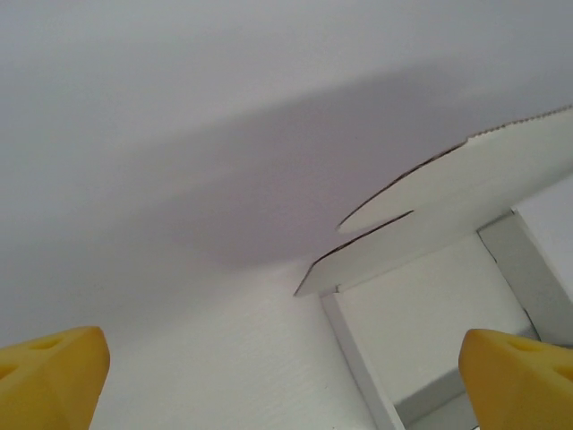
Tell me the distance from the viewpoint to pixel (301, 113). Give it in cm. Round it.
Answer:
approx. 30 centimetres
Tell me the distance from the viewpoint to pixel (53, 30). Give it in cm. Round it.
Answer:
approx. 29 centimetres
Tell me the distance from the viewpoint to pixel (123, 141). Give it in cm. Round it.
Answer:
approx. 26 centimetres
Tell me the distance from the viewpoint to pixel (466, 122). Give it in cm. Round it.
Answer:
approx. 34 centimetres
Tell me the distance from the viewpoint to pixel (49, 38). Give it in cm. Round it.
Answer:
approx. 28 centimetres
